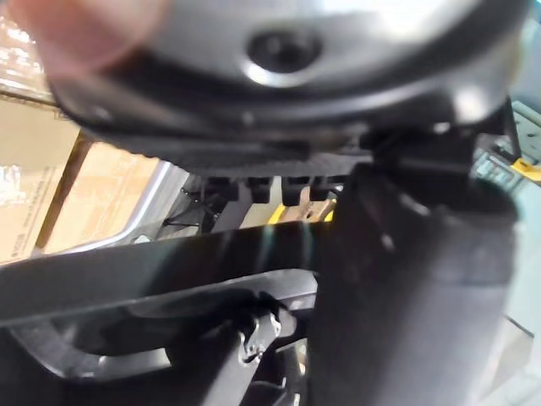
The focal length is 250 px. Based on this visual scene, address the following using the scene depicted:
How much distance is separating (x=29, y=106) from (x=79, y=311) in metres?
0.33

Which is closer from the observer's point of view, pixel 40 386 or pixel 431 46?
pixel 431 46

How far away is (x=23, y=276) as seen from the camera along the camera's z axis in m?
0.10

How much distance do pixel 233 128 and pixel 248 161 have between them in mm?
21

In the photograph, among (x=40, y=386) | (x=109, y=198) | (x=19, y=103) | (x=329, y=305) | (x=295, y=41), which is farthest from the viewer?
(x=109, y=198)

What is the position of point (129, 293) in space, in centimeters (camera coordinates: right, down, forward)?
(-5.9, 3.0, 9.9)

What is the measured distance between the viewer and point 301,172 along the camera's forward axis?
84mm

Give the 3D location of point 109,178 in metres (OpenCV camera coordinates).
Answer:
(-0.342, -0.076, 0.501)

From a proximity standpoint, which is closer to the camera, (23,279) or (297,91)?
(297,91)

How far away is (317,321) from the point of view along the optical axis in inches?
2.77

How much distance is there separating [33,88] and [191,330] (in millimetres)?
347

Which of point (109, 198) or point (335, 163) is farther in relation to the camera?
point (109, 198)

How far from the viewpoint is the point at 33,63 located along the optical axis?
0.26 meters

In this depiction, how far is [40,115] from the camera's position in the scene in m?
0.30

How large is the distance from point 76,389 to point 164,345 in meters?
0.03

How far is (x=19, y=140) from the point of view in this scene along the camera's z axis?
0.31 metres

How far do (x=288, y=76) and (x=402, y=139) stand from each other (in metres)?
0.03

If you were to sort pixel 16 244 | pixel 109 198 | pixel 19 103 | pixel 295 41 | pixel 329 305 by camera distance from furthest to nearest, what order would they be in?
pixel 109 198 → pixel 16 244 → pixel 19 103 → pixel 329 305 → pixel 295 41

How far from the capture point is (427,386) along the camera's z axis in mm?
49

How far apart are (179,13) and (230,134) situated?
0.02m

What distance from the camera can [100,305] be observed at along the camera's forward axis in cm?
9.5

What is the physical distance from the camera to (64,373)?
95 millimetres

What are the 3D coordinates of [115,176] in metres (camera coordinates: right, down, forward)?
(-0.339, -0.082, 0.514)
